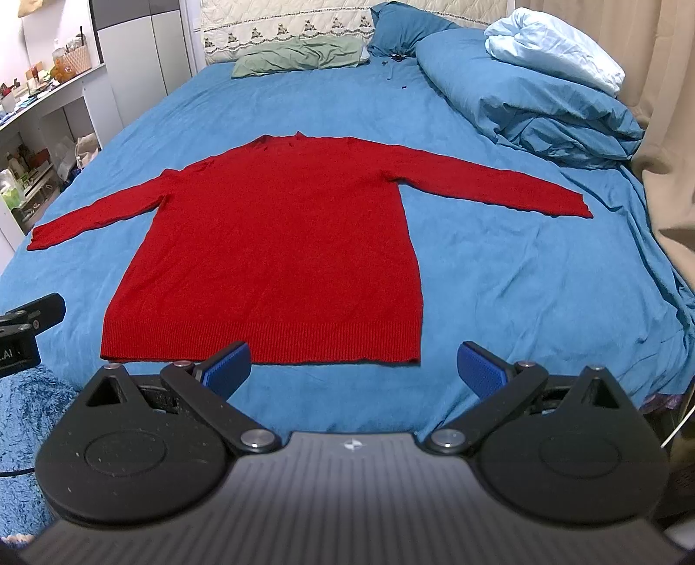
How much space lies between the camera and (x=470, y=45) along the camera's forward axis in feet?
2.90

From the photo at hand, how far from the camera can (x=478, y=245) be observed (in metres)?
0.36

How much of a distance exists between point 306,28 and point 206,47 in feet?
2.02

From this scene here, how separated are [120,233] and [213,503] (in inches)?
16.89

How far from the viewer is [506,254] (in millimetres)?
355

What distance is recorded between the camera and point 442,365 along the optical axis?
9.65 inches

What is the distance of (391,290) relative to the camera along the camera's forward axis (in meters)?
0.30

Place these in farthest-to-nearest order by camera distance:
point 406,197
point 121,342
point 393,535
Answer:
point 406,197, point 121,342, point 393,535

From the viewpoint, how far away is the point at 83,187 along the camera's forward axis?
1.482 feet

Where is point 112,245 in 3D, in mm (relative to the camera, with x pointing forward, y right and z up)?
(328, -306, 35)

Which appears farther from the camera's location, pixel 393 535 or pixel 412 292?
pixel 412 292

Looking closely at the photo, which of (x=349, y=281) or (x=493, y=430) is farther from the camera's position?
(x=349, y=281)

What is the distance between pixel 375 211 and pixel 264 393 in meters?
0.25

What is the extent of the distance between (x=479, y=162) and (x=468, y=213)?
0.30 metres

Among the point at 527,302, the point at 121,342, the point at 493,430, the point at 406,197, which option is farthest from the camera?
the point at 406,197

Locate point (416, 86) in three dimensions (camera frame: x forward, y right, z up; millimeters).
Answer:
(1028, 236, 682)

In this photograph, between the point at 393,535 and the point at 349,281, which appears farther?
the point at 349,281

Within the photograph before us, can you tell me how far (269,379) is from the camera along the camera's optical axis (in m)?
0.23

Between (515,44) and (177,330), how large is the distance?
3.247 feet

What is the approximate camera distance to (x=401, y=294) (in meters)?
0.29

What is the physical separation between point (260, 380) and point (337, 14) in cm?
189.1

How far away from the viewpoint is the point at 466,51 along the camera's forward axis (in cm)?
83.9

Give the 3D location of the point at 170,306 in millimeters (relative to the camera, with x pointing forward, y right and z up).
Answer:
(264, -168, -31)
